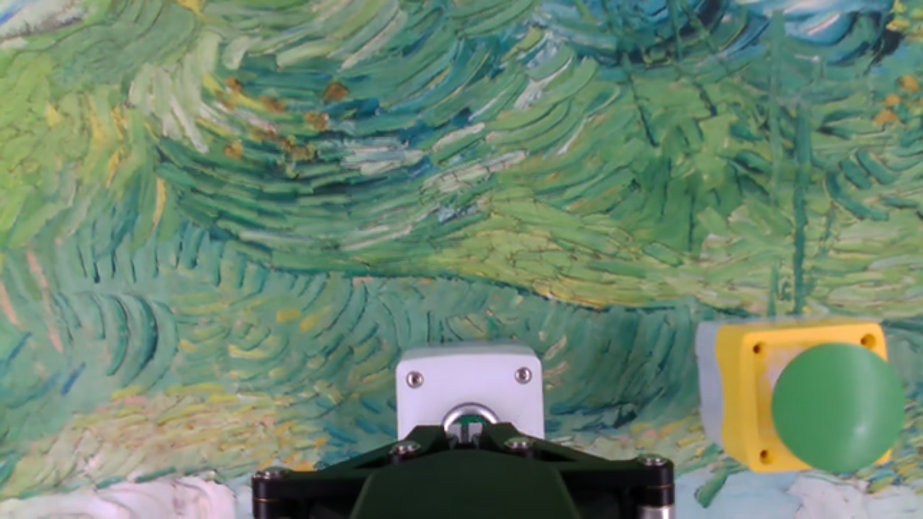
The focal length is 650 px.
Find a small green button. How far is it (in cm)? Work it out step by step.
Pixel: (838, 394)
Edge pixels: (837, 343), (837, 472)
Size in the image = 472 − 343 = 129 px
Real size ≈ 5.9 cm
Depth = focal length × real size / size in the image = 650 × 5.9 / 129 = 29.7 cm
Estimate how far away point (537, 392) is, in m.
0.314
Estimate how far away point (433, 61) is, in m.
0.383
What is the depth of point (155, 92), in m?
0.381
